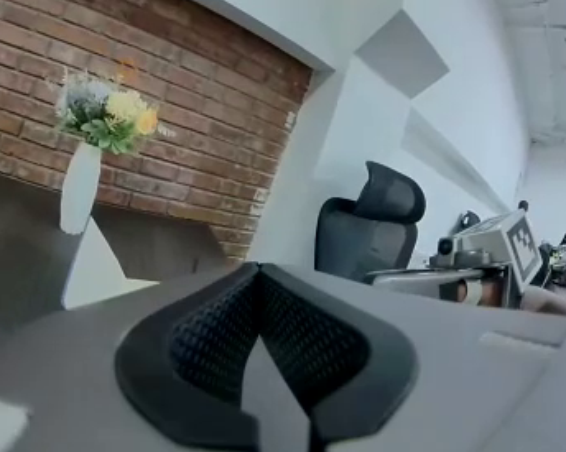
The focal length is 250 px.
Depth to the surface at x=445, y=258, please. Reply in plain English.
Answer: Close to 25.8 centimeters.
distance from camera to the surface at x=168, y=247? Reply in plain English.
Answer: That's 61.9 centimeters.
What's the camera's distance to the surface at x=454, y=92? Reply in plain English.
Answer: About 118.5 centimeters from the camera.
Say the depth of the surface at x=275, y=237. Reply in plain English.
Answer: About 89.0 centimeters from the camera.
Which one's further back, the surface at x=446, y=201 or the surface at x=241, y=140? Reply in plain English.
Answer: The surface at x=446, y=201 is farther.
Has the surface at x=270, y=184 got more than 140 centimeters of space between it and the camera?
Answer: nope
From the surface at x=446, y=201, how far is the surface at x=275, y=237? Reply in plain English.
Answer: I get 175.2 centimeters.
